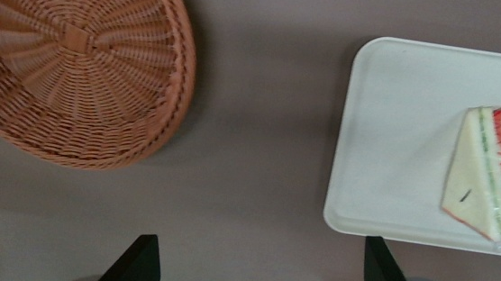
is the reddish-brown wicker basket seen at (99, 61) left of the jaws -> Yes.
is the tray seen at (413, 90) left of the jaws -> No.
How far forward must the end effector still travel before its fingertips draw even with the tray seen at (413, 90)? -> Approximately 25.0 centimeters.
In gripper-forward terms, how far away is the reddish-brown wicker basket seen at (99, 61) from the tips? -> Approximately 25.8 centimeters.
